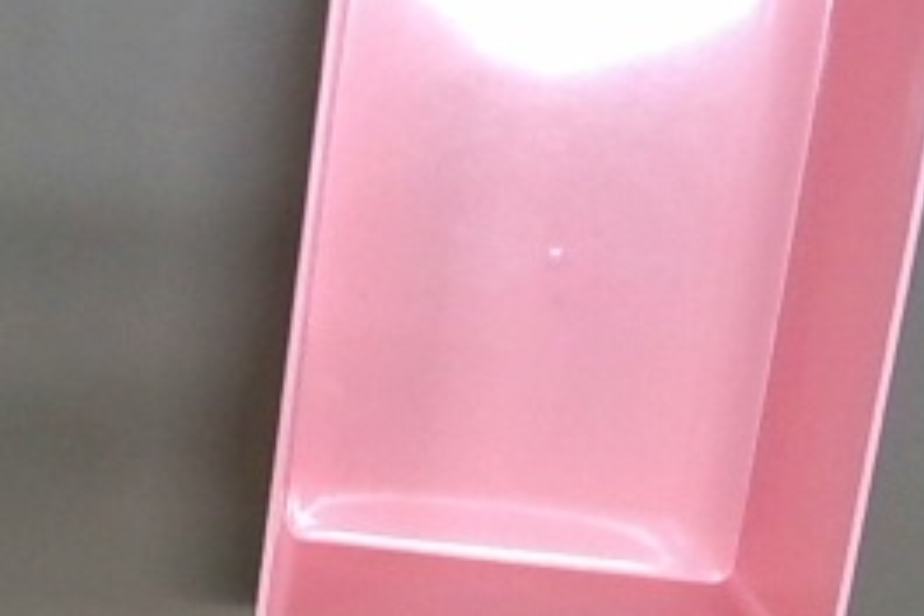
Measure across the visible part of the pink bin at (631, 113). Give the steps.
Physical span ~ 25.5 cm
Edges: (304, 245), (898, 319)
Span in the image = sqrt((898 - 304)**2 + (319 - 245)**2) = 599 px
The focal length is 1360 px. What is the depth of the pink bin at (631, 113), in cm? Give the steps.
Depth = focal length * physical span / span in the image = 1360 * 25.5 / 599 = 57.9 cm
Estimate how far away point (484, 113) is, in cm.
61.8
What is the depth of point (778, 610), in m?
0.603
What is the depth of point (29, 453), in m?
0.639
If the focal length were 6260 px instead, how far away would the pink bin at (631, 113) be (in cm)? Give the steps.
Depth = focal length * physical span / span in the image = 6260 * 25.5 / 599 = 266.5 cm
